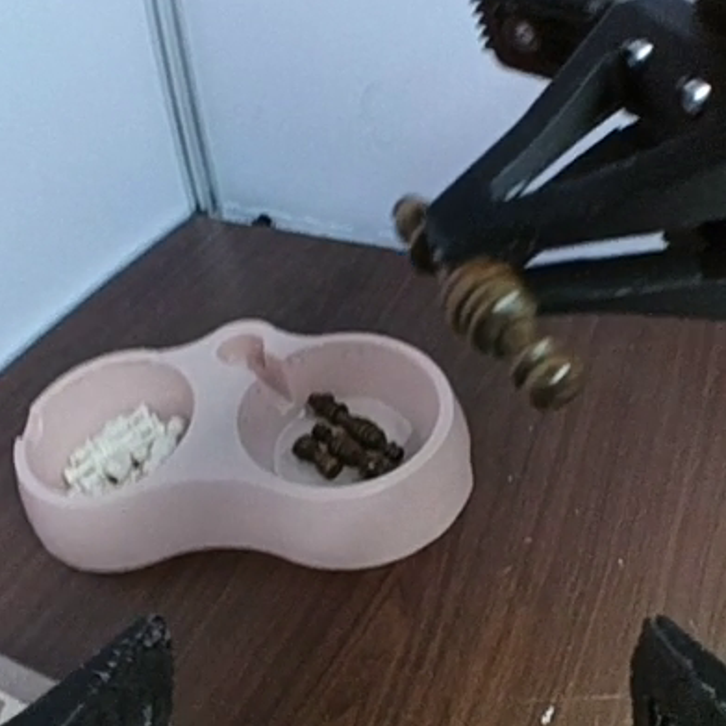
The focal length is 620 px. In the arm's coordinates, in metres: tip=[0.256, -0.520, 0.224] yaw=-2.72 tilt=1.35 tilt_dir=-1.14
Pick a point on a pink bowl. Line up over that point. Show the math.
Pink bowl: pixel (230, 489)
Going straight down, the gripper lands: below the image
Gap right in the image ≈ -0.106 m
Gap up in the image ≈ 0.167 m
Image right, in the arm's axes = (cos(yaw), sin(yaw)) = (cos(-2.72), sin(-2.72)) = (-0.912, -0.409)
Image up, in the arm's axes = (-sin(yaw), cos(yaw)) = (0.409, -0.912)
Move = gap right × image right + gap up × image up = -0.106 × (-0.912, -0.409) + 0.167 × (0.409, -0.912) = (0.165, -0.109) m
New position = tip + move = (0.256, -0.520) + (0.165, -0.109) = (0.421, -0.629) m
Length of the move = √(0.165² + (-0.109)²) = 0.198 m
Lined up before moving (within 0.02 m)? 0.198 ≥ 0.02, so no
